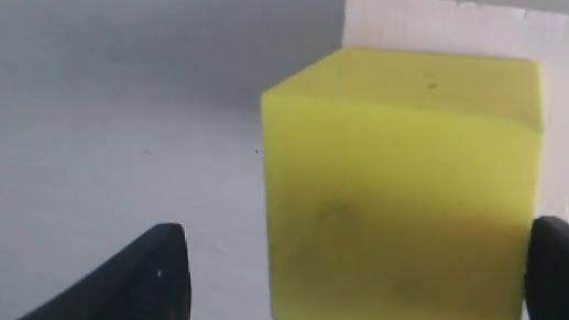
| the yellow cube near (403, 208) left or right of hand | right |
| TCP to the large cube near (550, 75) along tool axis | 5.2 cm |
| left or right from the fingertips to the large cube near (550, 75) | right |
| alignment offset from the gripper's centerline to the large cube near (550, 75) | 5.8 cm right, 2.7 cm up |
